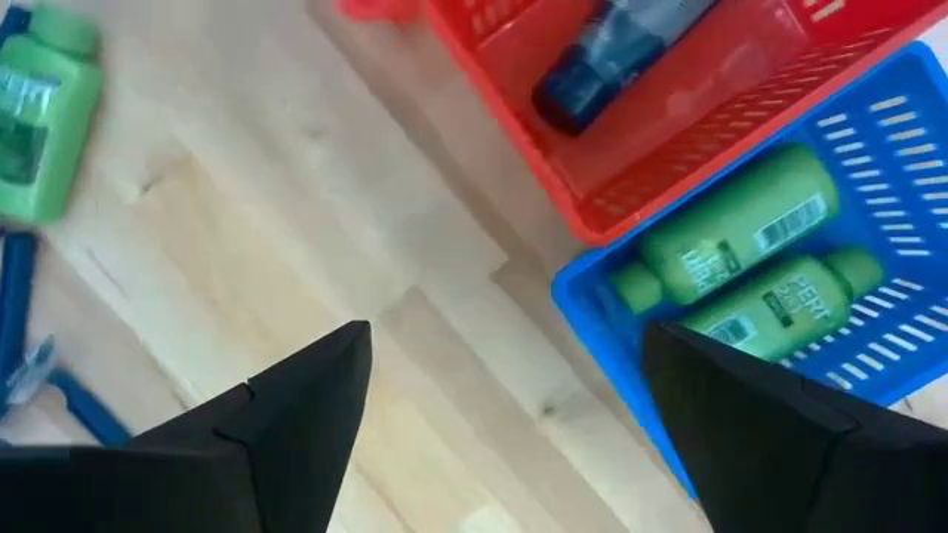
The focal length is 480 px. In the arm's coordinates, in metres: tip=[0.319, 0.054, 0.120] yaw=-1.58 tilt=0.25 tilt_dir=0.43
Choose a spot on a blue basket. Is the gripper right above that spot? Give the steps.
Blue basket: at (874, 131)
Going straight down, the gripper lands at: (520, 266)
Offset right in the picture: about 0.141 m
Offset up in the picture: about 0.061 m
Picture right, in the arm's axes = (cos(yaw), sin(yaw)) = (cos(-1.58), sin(-1.58)) = (-0.009, -1.000)
Picture up, in the arm's axes = (-sin(yaw), cos(yaw)) = (1.000, -0.009)
Move = offset right * picture right + offset up * picture up = 0.141 * (-0.009, -1.000) + 0.061 * (1.000, -0.009) = (0.060, -0.142) m
Goal = tip + move = (0.319, 0.054) + (0.060, -0.142) = (0.379, -0.088) m
Length of the move = sqrt(0.060^2 + (-0.142)^2) = 0.154 m
Lined up (within 0.02 m)? 0.154 >= 0.02, so no
